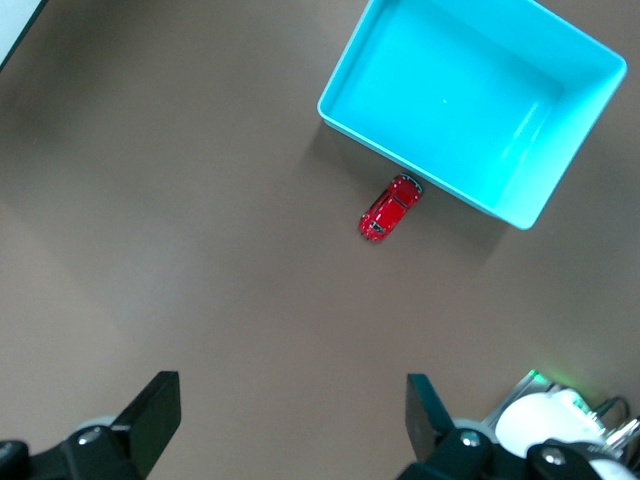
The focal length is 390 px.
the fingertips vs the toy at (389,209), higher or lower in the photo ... lower
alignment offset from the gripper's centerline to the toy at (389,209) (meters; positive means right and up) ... [+0.11, +0.06]
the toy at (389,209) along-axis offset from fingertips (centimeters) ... 38
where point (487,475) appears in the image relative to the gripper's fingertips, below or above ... below
